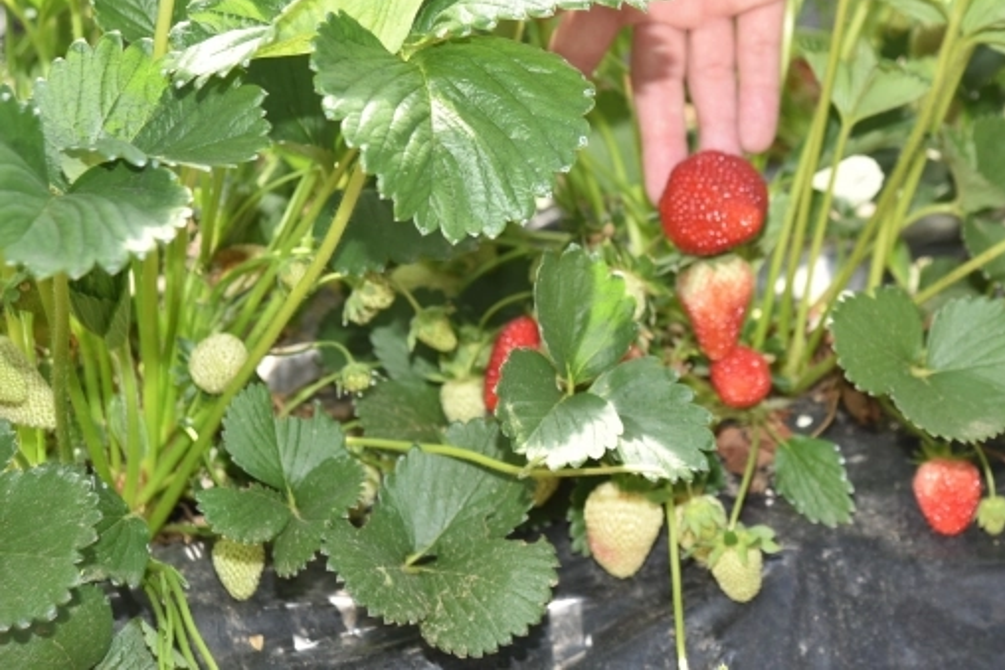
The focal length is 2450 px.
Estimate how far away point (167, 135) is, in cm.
76.3
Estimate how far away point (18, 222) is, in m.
0.71
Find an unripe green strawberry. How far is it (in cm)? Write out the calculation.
Location: (622, 528)
Edges: (612, 483), (630, 576)
Size in the image = sqrt((630 - 612)^2 + (576 - 483)^2) = 95 px
Physical size: about 3.4 cm
Depth = focal length * physical size / size in the image = 2450 * 3.4 / 95 = 87.7 cm
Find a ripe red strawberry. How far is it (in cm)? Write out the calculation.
Location: (713, 204)
Edges: (665, 234), (760, 174)
Size in the image = sqrt((760 - 665)^2 + (234 - 174)^2) = 112 px
Physical size: about 4.2 cm
Depth = focal length * physical size / size in the image = 2450 * 4.2 / 112 = 91.9 cm
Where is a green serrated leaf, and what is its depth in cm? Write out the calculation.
Location: (454, 123)
Edges: (317, 82), (572, 161)
Size in the image = sqrt((572 - 317)^2 + (161 - 82)^2) = 267 px
Physical size: about 8.3 cm
Depth = focal length * physical size / size in the image = 2450 * 8.3 / 267 = 76.2 cm
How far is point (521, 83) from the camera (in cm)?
77.2
